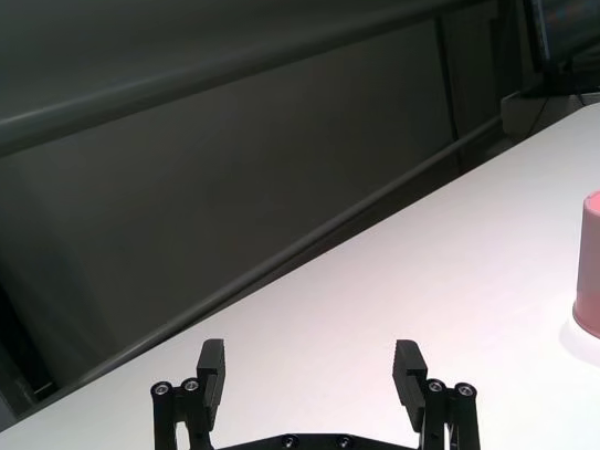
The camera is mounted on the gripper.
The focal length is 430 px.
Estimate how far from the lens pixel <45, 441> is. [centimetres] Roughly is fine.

32

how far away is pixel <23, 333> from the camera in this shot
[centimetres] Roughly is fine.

72

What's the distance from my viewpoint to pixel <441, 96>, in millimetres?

1409

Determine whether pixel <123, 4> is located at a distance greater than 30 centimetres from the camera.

Yes.

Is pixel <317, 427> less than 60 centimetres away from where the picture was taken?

Yes.

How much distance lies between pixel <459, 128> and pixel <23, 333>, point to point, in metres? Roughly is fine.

1.38

